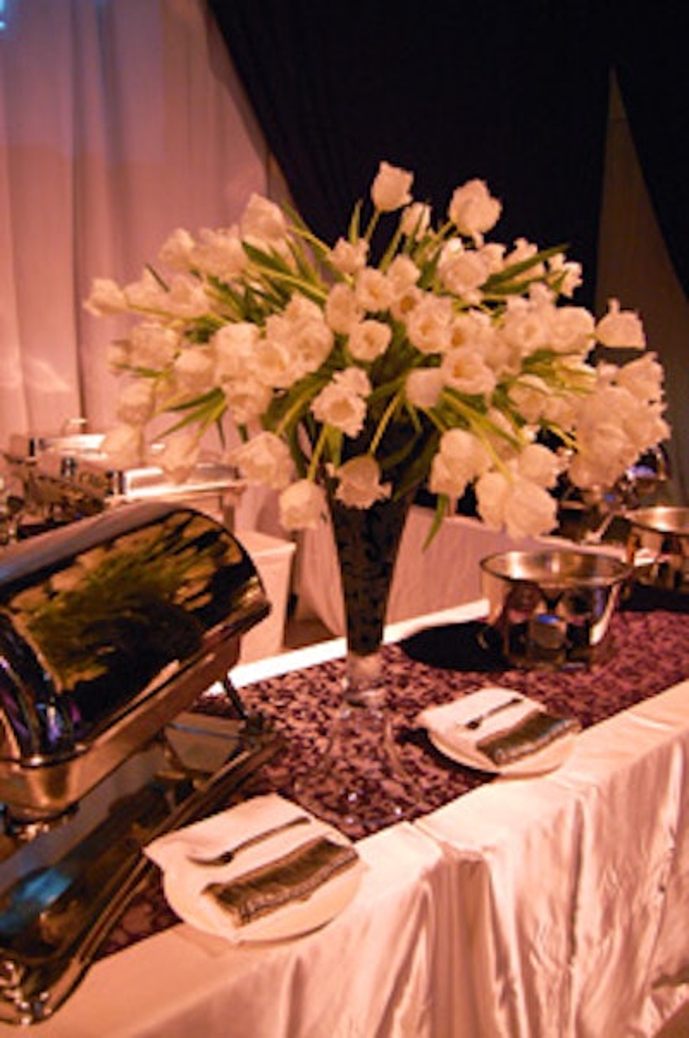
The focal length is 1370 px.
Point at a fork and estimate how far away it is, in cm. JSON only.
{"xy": [247, 844], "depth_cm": 149.3}
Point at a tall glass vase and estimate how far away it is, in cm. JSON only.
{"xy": [362, 713], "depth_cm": 168.1}
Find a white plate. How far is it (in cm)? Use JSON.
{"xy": [274, 921], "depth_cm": 140.2}
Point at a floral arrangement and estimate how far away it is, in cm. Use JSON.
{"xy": [381, 358], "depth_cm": 150.6}
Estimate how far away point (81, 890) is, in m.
1.44
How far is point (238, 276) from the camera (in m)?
1.55
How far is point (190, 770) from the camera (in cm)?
169.0
